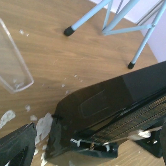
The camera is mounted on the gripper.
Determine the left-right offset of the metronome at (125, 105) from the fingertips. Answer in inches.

right: 1.0

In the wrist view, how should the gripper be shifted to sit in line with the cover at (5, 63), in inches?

left: 6.1 and up: 0.1

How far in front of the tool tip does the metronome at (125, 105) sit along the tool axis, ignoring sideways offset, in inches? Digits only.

1.5

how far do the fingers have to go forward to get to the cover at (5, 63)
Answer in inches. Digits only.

5.9

